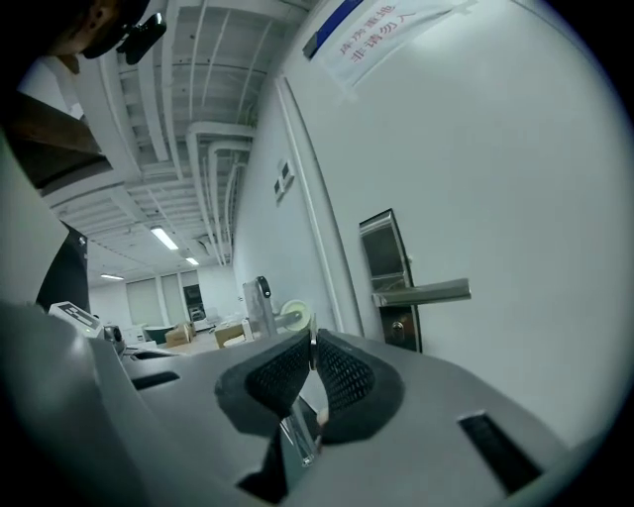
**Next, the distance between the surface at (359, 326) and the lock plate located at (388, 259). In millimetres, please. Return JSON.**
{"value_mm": 193}

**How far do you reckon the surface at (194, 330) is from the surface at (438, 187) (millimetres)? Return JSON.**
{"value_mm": 6154}

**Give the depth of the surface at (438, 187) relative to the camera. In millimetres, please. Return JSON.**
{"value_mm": 158}

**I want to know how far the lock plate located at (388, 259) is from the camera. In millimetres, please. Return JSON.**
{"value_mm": 230}

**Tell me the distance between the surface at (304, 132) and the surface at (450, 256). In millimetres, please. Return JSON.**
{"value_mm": 495}

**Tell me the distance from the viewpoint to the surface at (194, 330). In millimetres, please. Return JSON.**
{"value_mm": 3862}

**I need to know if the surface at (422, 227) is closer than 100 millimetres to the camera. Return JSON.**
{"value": false}

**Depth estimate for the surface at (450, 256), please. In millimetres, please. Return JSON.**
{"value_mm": 161}

